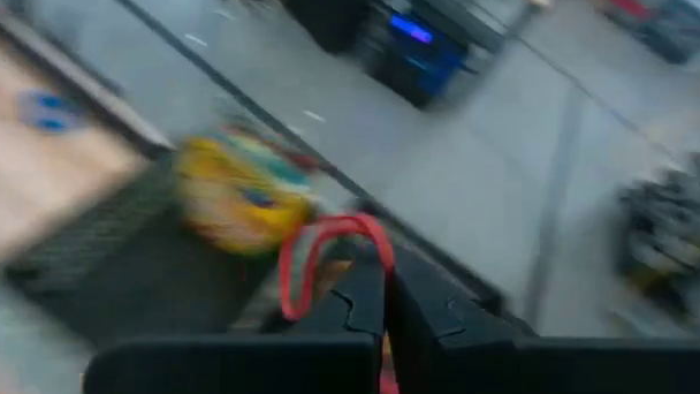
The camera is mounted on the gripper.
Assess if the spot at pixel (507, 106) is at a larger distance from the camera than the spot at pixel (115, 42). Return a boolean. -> true
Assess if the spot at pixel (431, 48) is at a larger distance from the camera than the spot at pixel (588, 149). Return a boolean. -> false
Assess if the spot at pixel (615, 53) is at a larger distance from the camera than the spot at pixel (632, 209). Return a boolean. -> true
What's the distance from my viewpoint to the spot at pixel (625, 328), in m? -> about 1.95 meters
